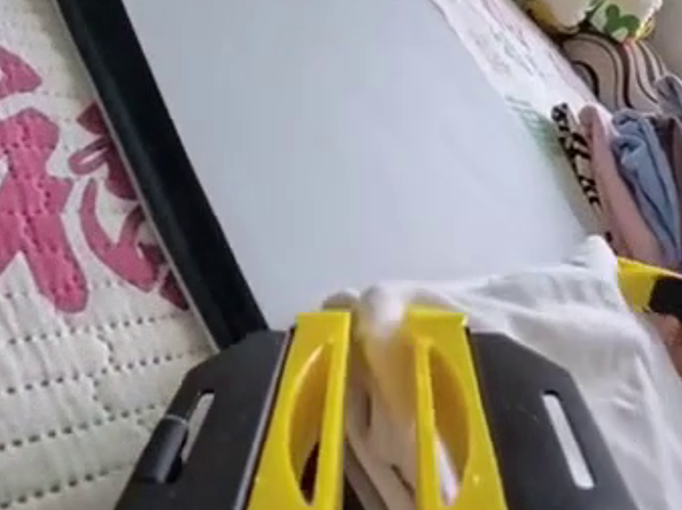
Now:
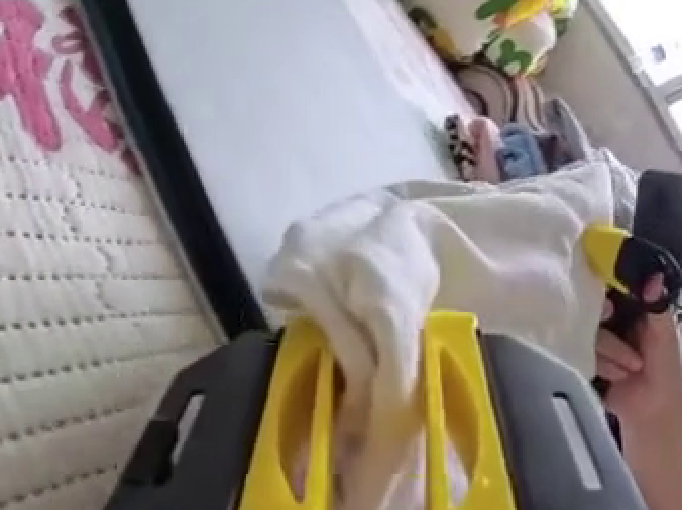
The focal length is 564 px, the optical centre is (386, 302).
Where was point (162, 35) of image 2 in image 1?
[202, 117]
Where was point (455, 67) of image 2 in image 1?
[559, 39]
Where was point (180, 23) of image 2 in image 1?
[226, 91]
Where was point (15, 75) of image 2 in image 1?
[25, 223]
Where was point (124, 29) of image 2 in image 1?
[153, 120]
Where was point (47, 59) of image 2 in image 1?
[64, 187]
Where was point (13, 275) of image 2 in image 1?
[40, 491]
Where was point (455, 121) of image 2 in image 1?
[563, 110]
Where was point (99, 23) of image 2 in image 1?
[125, 119]
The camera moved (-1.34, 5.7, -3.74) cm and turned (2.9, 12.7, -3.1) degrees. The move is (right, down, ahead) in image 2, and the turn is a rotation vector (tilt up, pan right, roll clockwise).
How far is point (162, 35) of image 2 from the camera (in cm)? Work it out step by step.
Match in image 1: (202, 117)
Lens distortion: too large to triangulate
Depth by eye ≈ 24.6 cm
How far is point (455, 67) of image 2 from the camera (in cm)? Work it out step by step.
Match in image 1: (559, 39)
Lens distortion: too large to triangulate
Depth by eye ≈ 169.9 cm
